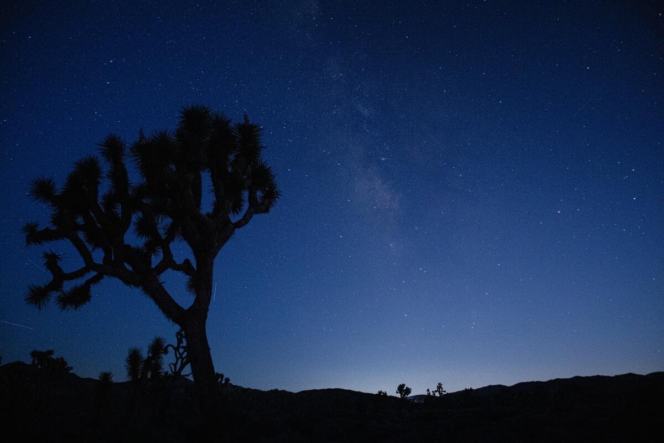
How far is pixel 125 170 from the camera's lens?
31.4ft

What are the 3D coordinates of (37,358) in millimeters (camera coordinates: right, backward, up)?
(-20061, -21703, -9342)

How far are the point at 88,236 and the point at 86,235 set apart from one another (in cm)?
8

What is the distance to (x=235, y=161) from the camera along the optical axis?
9.41 m

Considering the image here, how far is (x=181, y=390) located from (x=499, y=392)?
31186 mm

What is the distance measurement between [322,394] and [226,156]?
104 ft

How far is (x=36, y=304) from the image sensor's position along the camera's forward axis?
922cm

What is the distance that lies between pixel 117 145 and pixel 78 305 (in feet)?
16.7

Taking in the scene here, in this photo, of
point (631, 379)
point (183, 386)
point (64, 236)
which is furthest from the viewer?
point (183, 386)

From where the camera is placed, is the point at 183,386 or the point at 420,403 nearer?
the point at 420,403

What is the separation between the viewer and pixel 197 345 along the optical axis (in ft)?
25.3

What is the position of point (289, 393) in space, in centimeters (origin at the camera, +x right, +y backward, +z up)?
(-490, -3634, -1963)

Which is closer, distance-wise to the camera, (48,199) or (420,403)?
(48,199)

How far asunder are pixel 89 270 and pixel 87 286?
1295mm

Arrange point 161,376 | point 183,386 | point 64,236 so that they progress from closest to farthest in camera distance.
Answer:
1. point 64,236
2. point 161,376
3. point 183,386

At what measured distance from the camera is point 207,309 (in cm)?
837

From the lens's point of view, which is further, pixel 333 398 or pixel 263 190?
pixel 333 398

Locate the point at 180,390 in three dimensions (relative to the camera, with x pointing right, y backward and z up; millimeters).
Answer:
(-15709, -32906, -17483)

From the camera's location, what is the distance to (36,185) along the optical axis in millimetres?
9312

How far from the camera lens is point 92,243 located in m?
9.70

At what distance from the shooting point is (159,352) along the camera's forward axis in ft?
40.9

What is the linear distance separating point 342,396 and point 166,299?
2910 centimetres

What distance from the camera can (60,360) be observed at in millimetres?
22188
